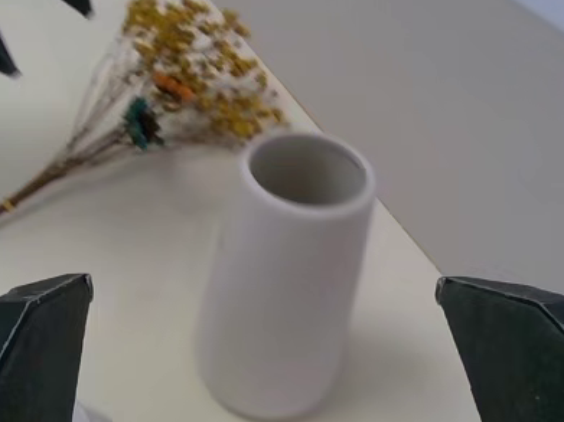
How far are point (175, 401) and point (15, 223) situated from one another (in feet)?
0.55

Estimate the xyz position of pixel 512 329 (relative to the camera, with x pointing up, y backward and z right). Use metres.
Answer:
(-0.017, -0.084, 0.033)

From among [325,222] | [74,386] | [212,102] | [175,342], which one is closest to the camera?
[74,386]

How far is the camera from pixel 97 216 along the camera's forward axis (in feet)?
1.27

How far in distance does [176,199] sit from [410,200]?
0.18 meters

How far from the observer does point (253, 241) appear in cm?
24.1

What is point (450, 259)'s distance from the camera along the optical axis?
0.42 m

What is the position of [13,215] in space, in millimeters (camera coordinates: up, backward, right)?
(-3, -373, -183)

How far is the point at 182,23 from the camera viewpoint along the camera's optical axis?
426 mm

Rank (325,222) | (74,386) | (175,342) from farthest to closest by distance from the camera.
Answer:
1. (175,342)
2. (325,222)
3. (74,386)

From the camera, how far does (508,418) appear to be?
0.08 metres

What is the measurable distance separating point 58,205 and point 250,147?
0.20 m

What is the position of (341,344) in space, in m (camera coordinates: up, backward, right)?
(-0.069, -0.296, 0.030)

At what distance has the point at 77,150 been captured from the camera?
43.5 cm

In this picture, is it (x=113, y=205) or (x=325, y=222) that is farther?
(x=113, y=205)

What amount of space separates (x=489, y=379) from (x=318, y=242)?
0.482ft

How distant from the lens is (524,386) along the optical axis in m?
0.08

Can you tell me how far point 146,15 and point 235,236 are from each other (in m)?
0.24

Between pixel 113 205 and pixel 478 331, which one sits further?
pixel 113 205

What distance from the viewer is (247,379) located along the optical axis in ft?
0.94

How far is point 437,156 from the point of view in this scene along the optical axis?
1.696 feet

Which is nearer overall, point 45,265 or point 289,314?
point 289,314

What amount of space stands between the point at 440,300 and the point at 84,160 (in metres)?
0.35
